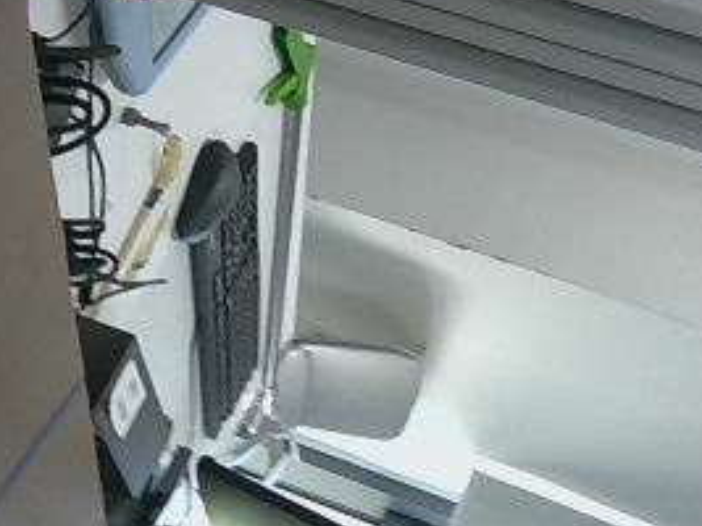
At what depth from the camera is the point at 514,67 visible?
49.1 cm

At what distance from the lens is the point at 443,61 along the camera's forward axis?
0.501 meters

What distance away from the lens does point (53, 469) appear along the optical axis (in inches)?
35.33

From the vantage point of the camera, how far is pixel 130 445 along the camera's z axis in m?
1.171

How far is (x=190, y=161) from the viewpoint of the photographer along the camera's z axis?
1.248m

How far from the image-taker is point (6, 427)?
0.781 m

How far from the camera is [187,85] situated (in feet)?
3.831

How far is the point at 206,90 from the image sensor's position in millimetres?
1222

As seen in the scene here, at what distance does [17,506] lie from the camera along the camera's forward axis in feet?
2.786
